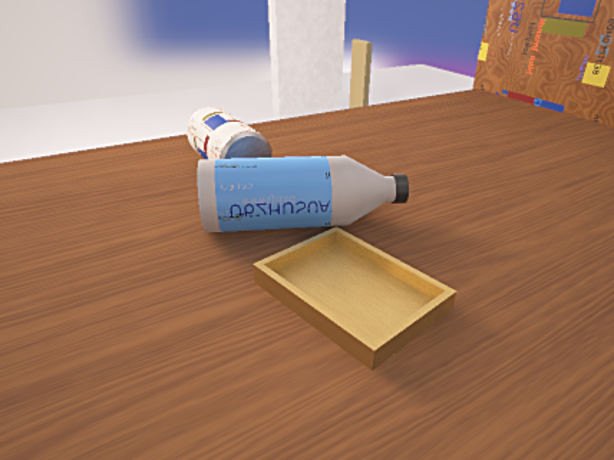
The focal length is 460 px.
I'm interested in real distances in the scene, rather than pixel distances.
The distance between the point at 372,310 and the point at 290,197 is 14 centimeters.
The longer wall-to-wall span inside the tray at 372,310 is 12 centimeters.
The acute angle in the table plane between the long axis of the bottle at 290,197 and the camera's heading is 84°.
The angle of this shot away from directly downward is 60°.
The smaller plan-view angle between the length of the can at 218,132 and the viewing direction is 30°.
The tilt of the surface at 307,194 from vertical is 23°.
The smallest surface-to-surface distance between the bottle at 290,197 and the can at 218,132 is 5 centimeters.
